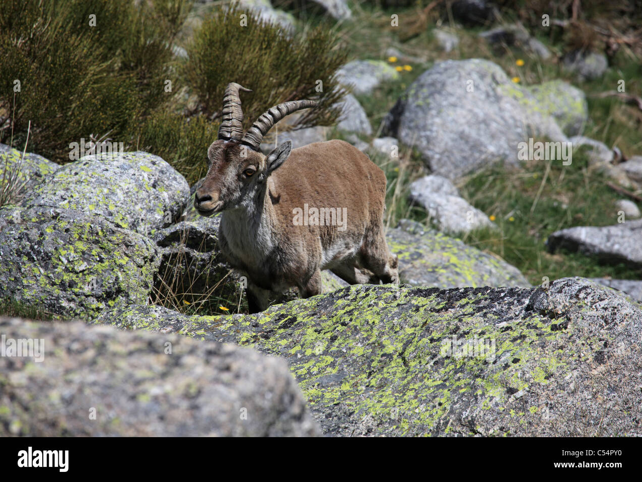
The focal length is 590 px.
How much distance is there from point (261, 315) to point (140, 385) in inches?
96.5

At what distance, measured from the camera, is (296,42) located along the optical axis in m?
9.25

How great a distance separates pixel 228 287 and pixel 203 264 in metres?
0.35

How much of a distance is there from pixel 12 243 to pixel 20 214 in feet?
1.01

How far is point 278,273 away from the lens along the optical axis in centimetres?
530

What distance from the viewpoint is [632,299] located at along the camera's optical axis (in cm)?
567

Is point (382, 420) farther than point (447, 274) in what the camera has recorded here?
No

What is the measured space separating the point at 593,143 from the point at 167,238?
1133 centimetres

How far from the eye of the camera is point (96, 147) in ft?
22.2

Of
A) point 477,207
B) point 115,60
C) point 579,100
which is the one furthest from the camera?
point 579,100

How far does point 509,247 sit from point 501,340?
732 centimetres

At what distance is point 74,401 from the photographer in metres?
1.73

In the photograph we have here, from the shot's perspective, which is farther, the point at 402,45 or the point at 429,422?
the point at 402,45

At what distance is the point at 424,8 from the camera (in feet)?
53.6

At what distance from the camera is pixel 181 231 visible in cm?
554

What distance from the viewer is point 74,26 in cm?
765

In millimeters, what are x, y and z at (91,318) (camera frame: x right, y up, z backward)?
(-1781, -601, -4555)

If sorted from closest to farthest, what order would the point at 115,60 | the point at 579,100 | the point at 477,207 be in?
1. the point at 115,60
2. the point at 477,207
3. the point at 579,100

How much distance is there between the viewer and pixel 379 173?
23.2 ft

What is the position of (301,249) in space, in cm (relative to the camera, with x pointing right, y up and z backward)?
(-18, -8, -543)

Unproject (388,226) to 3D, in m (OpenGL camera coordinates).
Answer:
(1.10, 0.23, -9.52)

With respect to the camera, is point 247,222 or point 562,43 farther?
point 562,43

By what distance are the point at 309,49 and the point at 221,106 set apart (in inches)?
69.8
